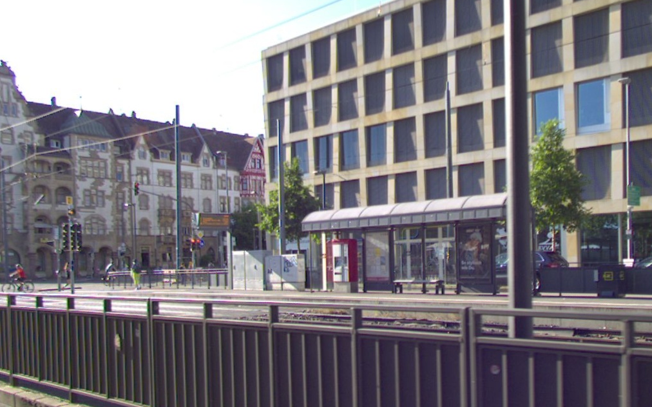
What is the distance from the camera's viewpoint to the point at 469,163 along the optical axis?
41.4 m

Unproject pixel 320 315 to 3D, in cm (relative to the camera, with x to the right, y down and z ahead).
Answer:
(-12, 309, 1806)

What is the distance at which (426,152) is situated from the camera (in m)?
44.1

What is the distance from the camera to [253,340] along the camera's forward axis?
9254mm

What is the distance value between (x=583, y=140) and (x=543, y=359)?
107ft

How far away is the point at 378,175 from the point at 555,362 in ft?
134

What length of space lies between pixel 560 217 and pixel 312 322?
18.5m

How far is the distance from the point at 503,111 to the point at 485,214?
50.4 feet

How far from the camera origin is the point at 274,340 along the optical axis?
8.93 metres

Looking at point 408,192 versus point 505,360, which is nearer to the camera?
point 505,360

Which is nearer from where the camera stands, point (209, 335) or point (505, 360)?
point (505, 360)

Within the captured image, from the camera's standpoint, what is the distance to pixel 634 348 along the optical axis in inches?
395

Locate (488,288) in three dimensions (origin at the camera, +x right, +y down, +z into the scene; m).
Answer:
(5.08, 2.57, 19.60)

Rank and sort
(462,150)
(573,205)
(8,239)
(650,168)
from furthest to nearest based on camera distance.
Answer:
(8,239) → (462,150) → (650,168) → (573,205)

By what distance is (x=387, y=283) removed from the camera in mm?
22521

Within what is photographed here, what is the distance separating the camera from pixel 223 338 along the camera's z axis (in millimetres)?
9584

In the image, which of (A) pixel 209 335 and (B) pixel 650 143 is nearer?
(A) pixel 209 335

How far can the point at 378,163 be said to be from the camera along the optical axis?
1864 inches

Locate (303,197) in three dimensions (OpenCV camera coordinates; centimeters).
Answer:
(-142, -36, 4351)

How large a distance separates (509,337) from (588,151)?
27466 millimetres

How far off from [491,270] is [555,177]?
12.1 metres

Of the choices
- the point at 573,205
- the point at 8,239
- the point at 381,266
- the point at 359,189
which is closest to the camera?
the point at 381,266

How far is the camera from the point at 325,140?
51.7 metres
